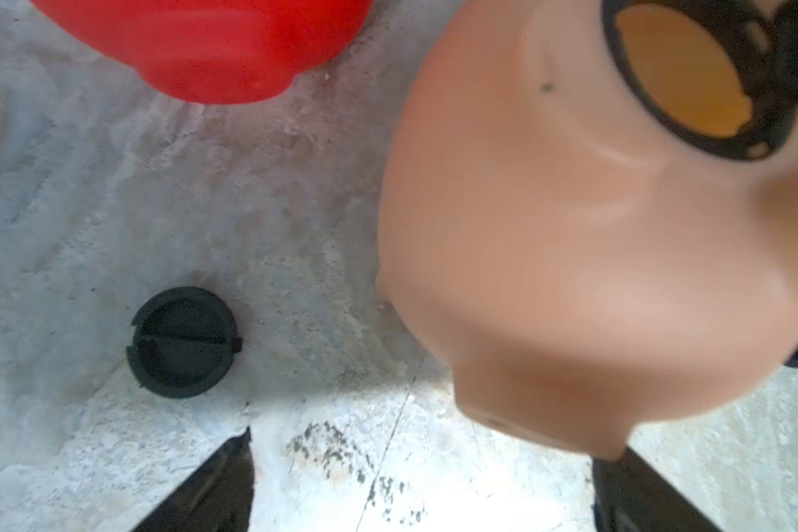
Question: Sweeping right in the camera image, does the gripper travel toward or away from the black plug?
Answer: Away from.

Question: Relative to the black plug, does the gripper go toward or away from it when sliding slightly right in the camera's view?
Answer: Away from.

